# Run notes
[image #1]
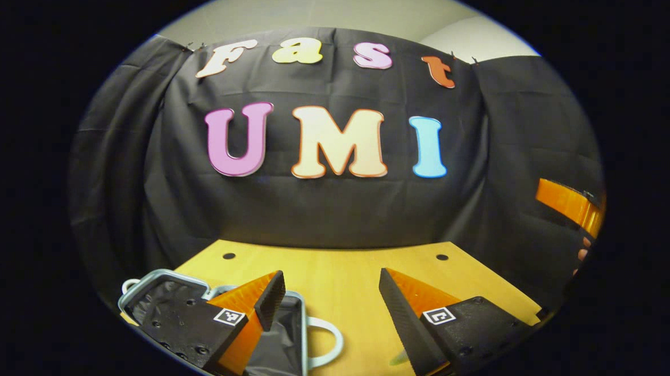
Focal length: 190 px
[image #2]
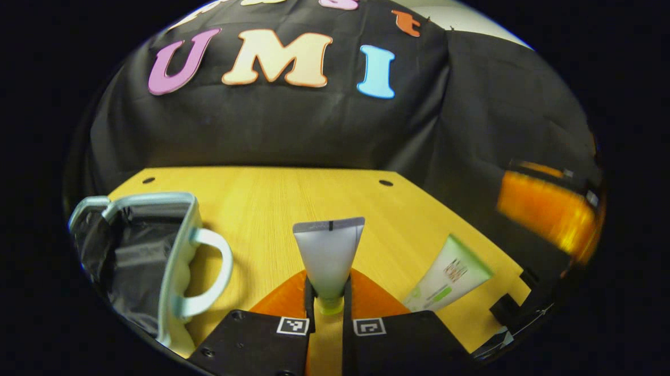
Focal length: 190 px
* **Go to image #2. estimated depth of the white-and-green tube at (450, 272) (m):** 0.114
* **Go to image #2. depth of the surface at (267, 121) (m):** 0.539
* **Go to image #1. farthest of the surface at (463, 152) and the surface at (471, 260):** surface at (463, 152)
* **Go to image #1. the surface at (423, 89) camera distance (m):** 0.606
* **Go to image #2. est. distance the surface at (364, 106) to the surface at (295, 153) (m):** 0.323
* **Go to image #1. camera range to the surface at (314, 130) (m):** 0.625
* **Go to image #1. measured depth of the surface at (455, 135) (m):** 0.640
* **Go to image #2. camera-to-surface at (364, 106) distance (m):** 0.605
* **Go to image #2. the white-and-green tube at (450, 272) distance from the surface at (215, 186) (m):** 0.547
